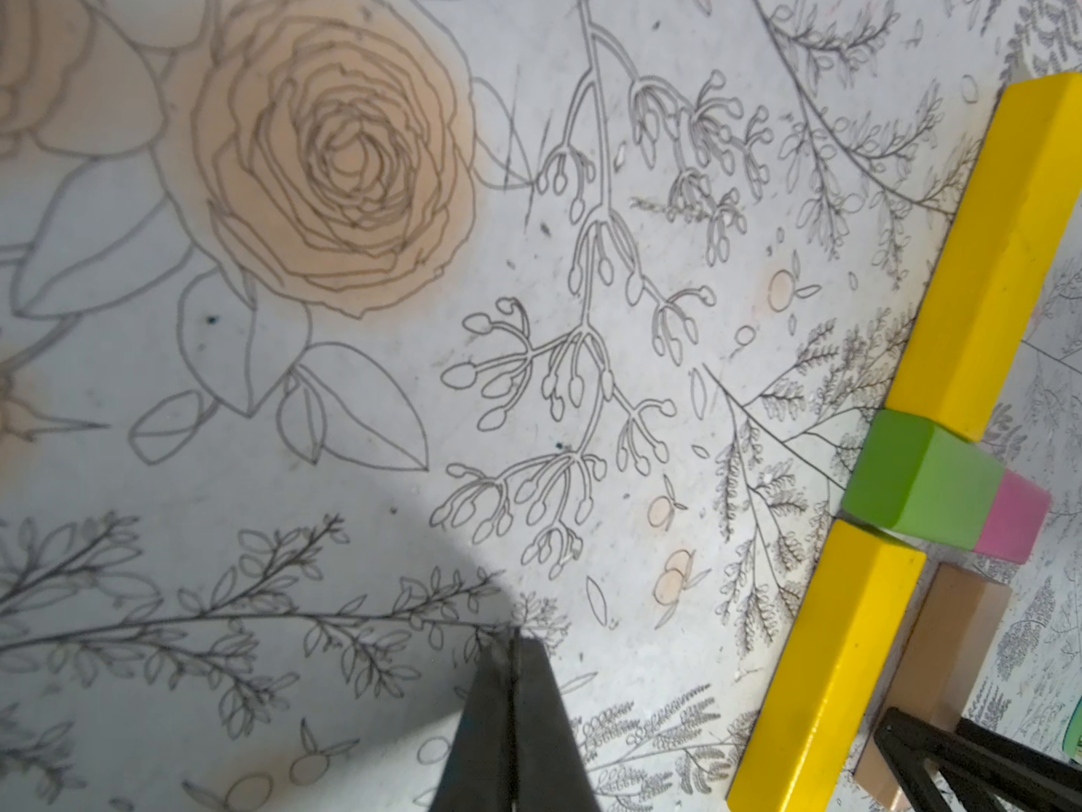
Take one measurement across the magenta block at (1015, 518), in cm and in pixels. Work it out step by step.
Real size ~ 2.8 cm
Edge pixels: (999, 559), (1030, 482)
Size in the image = sqrt((1030 - 999)**2 + (559 - 482)**2) = 83 px
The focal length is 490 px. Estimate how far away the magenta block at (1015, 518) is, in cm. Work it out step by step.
Depth = focal length * real size / size in the image = 490 * 2.8 / 83 = 16.5 cm
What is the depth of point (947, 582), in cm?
18.6
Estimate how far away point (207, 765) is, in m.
0.07
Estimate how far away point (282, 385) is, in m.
0.07
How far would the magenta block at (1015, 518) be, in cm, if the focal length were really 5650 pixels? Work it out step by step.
Depth = focal length * real size / size in the image = 5650 * 2.8 / 83 = 190.6 cm
